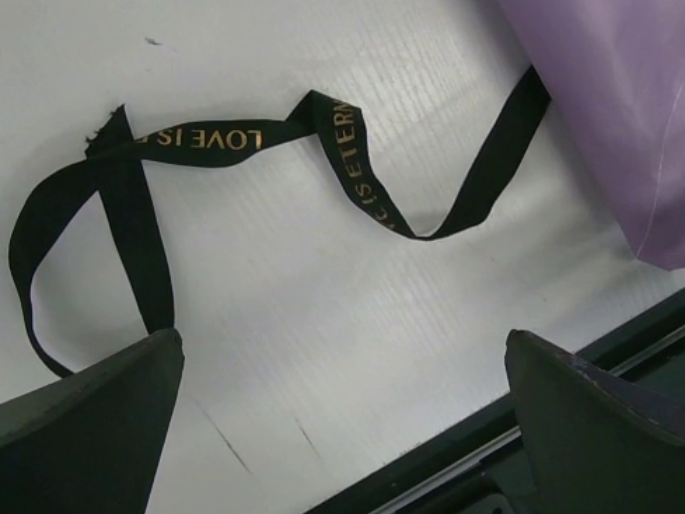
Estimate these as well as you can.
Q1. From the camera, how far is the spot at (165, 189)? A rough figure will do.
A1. around 29 centimeters

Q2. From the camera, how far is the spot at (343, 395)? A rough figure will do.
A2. around 32 centimeters

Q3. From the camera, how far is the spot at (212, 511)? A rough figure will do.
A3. around 33 centimeters

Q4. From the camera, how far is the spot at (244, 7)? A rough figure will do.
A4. around 27 centimeters

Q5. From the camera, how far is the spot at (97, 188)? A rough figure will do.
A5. around 28 centimeters

